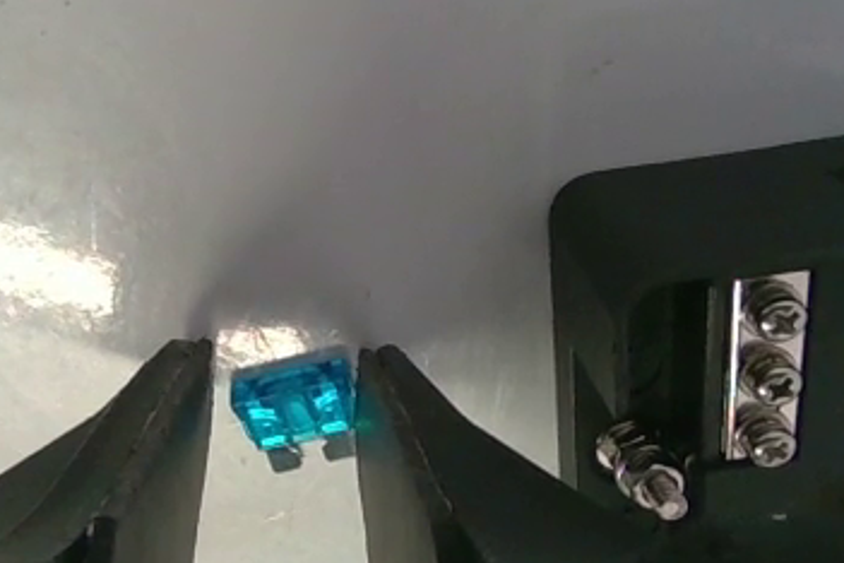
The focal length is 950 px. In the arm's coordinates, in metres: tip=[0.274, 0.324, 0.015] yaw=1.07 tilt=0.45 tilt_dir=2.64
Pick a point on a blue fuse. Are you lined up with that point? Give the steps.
Blue fuse: at (294, 403)
Where the gripper would land: (264, 363)
Gap right in the picture ≈ 0.005 m
Gap up in the picture ≈ -0.004 m
Picture right, in the arm's axes = (cos(yaw), sin(yaw)) = (cos(1.07), sin(1.07)) = (0.480, 0.877)
Picture up, in the arm's axes = (-sin(yaw), cos(yaw)) = (-0.877, 0.480)
Move = gap right × picture right + gap up × picture up = 0.005 × (0.480, 0.877) + (-0.004) × (-0.877, 0.480) = (0.006, 0.002) m
Target = tip + move = (0.274, 0.324) + (0.006, 0.002) = (0.280, 0.326) m
Distance to move = √(0.006² + 0.002²) = 0.006 m
Lined up (within 0.02 m)? 0.006 < 0.02, so yes
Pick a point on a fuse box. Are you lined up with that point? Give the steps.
Fuse box: at (823, 352)
Where the gripper would land: (264, 363)
Gap right in the picture ≈ 0.074 m
Gap up in the picture ≈ 0.014 m
Picture right, in the arm's axes = (cos(yaw), sin(yaw)) = (cos(1.07), sin(1.07)) = (0.480, 0.877)
Picture up, in the arm's axes = (-sin(yaw), cos(yaw)) = (-0.877, 0.480)
Move = gap right × picture right + gap up × picture up = 0.074 × (0.480, 0.877) + 0.014 × (-0.877, 0.480) = (0.023, 0.072) m
Target = tip + move = (0.274, 0.324) + (0.023, 0.072) = (0.297, 0.396) m
Distance to move = √(0.023² + 0.072²) = 0.076 m
Lined up (within 0.02 m)? 0.076 ≥ 0.02, so no
